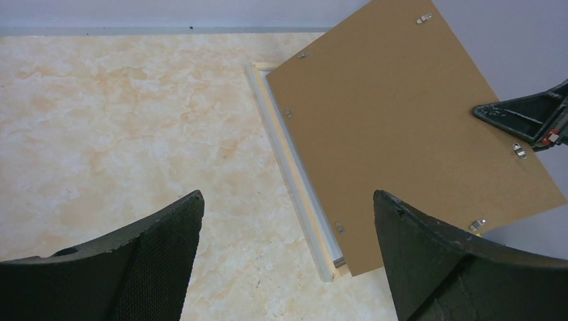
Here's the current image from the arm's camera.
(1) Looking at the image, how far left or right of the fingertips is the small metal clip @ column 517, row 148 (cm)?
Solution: right 30.5 cm
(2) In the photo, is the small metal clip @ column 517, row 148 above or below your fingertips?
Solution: above
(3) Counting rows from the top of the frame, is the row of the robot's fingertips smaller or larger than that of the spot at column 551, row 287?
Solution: smaller
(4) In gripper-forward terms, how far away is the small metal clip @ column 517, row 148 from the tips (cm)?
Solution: 17.8 cm
